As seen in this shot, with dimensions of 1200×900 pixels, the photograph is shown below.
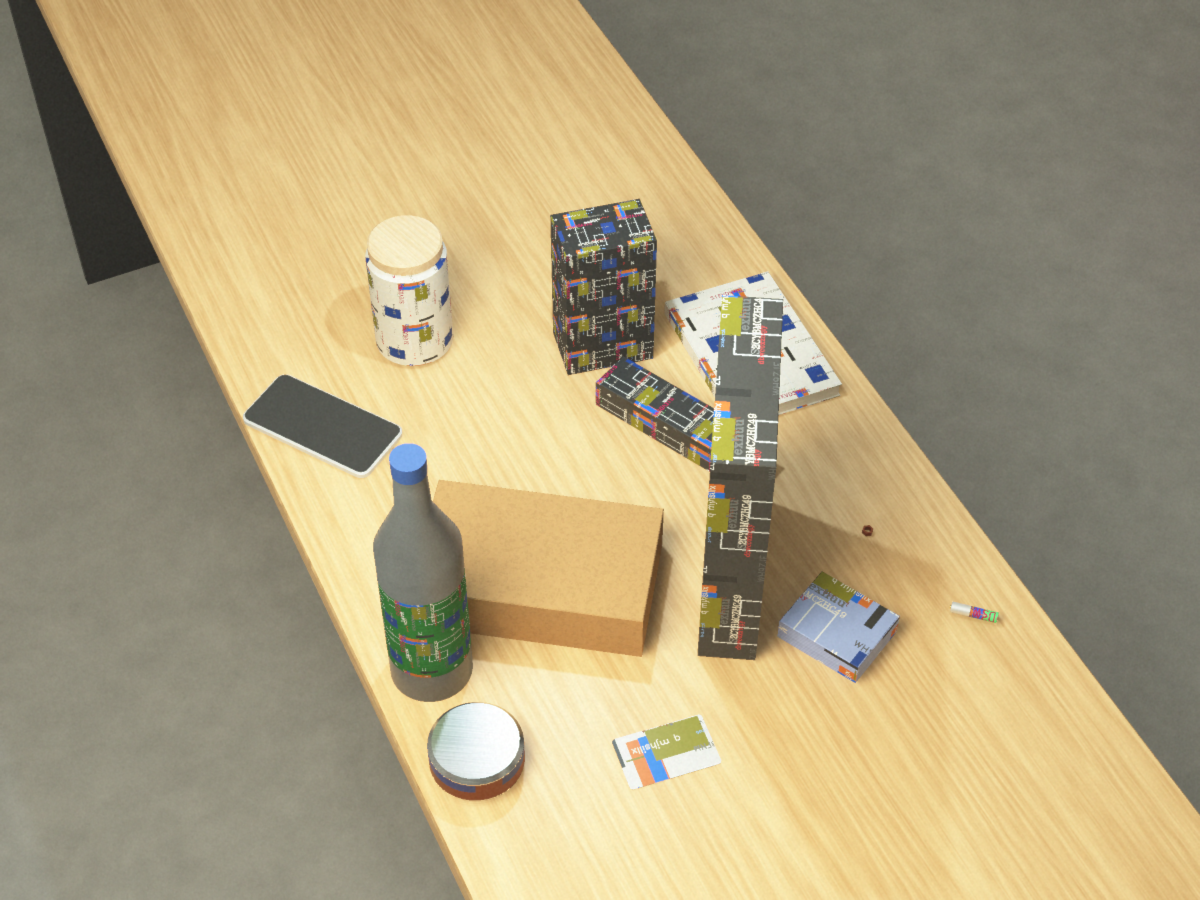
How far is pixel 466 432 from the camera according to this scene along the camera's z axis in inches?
79.04

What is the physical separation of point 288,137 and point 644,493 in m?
0.667

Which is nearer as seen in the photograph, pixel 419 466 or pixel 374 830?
pixel 419 466

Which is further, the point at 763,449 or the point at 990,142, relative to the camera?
the point at 990,142

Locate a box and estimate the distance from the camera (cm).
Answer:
(838, 626), 182.1 cm

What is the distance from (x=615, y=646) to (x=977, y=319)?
1.478m

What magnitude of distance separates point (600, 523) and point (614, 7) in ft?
6.510

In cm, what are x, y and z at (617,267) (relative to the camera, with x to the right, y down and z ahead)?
(1.7, -18.0, 195.6)

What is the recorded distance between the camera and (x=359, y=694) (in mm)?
2673

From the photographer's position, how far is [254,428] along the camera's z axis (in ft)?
6.587

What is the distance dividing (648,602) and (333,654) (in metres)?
0.988

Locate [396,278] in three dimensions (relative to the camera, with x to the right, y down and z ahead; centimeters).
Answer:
(-20.2, -17.0, 196.6)

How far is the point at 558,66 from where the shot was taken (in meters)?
2.381

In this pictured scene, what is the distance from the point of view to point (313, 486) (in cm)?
196.2

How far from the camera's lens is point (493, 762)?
1.718 m

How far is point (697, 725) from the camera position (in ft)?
5.849

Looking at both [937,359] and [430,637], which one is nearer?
[430,637]

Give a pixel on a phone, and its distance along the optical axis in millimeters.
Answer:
[323, 425], 2002 millimeters

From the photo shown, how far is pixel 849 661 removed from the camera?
1796mm
